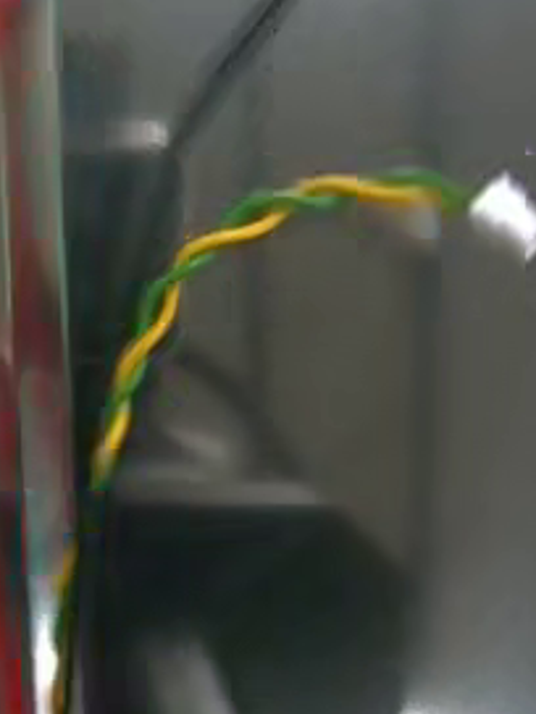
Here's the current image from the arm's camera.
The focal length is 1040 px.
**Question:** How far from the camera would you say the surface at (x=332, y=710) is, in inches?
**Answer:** That's 4.3 in.

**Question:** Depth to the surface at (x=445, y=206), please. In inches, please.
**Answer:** Its depth is about 4.1 in.

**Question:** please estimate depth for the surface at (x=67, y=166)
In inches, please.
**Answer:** Estimated at 3.8 in.

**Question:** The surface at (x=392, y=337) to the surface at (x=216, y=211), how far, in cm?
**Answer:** My estimate is 2.1 cm.

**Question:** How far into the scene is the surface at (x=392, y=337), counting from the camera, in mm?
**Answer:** Somewhere near 104 mm.

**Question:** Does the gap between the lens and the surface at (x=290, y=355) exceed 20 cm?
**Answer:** No

